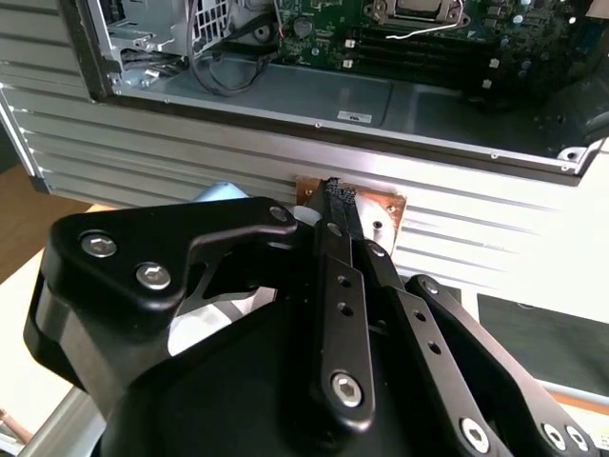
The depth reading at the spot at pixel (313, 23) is 39.2 cm.
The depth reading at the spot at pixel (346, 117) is 33.1 cm.
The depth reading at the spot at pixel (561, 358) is 186.0 cm.
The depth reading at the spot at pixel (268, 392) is 6.6 cm.
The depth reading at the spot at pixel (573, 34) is 33.8 cm.
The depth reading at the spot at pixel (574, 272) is 52.7 cm.
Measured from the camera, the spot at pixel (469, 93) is 38.9 cm away.
